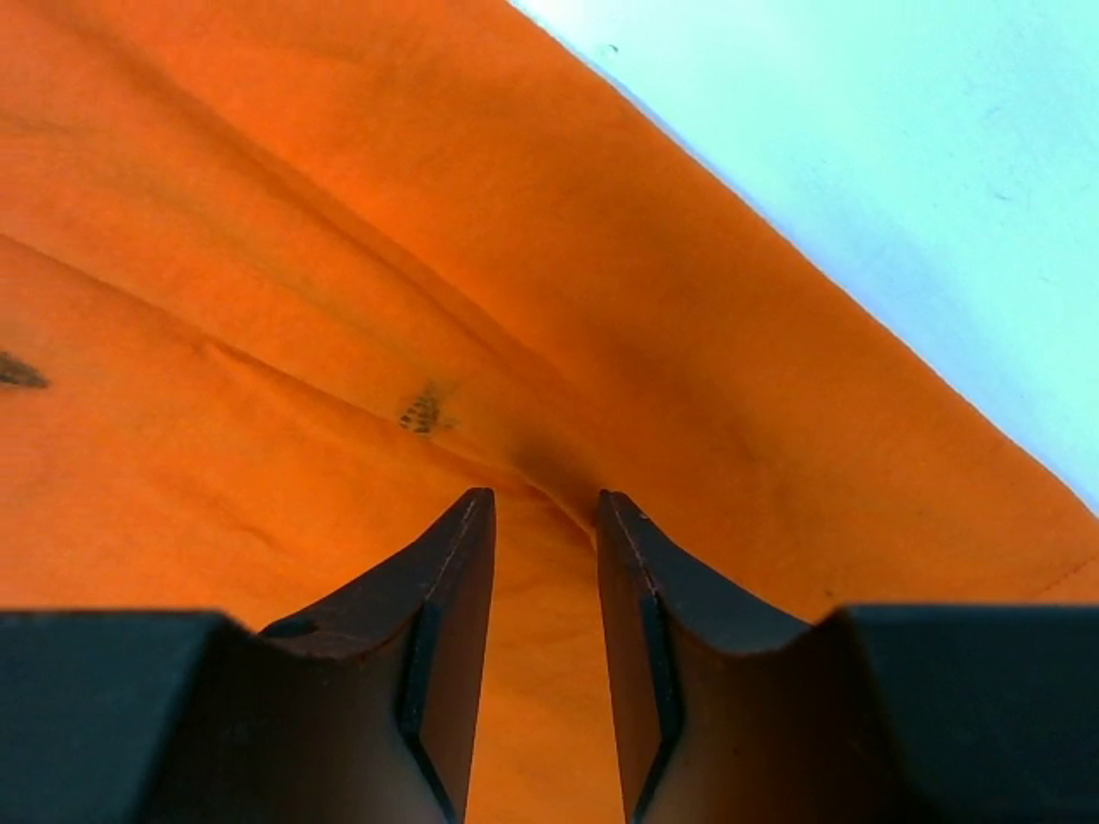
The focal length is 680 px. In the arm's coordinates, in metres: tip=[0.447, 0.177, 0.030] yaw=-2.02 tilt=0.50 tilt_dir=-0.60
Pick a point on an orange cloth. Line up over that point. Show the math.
Orange cloth: at (311, 230)
Going straight down, the gripper lands at: (537, 461)
Gap right in the picture: about -0.048 m
Gap up in the picture: about 0.058 m
Picture right, in the arm's axes = (cos(yaw), sin(yaw)) = (cos(-2.02), sin(-2.02)) = (-0.434, -0.901)
Picture up, in the arm's axes = (-sin(yaw), cos(yaw)) = (0.901, -0.434)
Move = gap right * picture right + gap up * picture up = -0.048 * (-0.434, -0.901) + 0.058 * (0.901, -0.434) = (0.073, 0.018) m
Goal = tip + move = (0.447, 0.177) + (0.073, 0.018) = (0.520, 0.195) m
Length of the move = sqrt(0.073^2 + 0.018^2) = 0.075 m
Lined up to begin with (within 0.02 m)? 0.075 >= 0.02, so no
